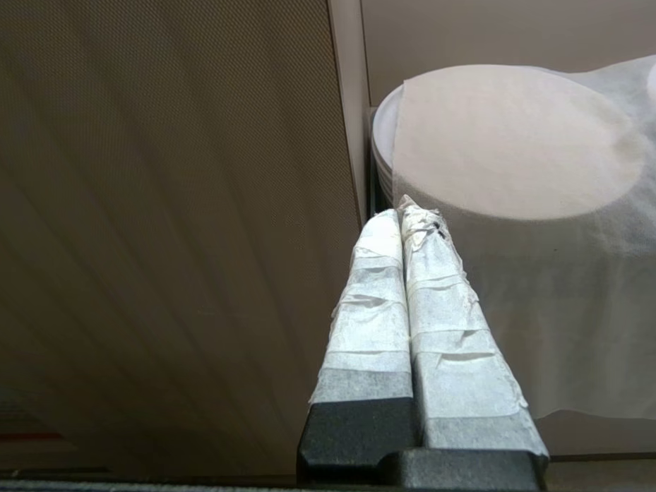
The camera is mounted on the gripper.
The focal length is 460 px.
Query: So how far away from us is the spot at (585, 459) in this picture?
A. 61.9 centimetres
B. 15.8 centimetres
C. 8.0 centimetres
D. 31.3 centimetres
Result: A. 61.9 centimetres
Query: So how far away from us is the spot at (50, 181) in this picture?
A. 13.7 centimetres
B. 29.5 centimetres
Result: B. 29.5 centimetres
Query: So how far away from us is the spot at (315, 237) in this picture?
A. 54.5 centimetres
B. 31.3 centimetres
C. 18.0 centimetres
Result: B. 31.3 centimetres
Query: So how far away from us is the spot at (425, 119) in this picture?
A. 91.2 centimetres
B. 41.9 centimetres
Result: B. 41.9 centimetres
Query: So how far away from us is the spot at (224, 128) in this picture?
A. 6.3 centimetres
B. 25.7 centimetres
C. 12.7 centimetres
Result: B. 25.7 centimetres
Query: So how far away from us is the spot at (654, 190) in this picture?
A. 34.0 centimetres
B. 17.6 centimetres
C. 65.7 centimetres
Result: A. 34.0 centimetres
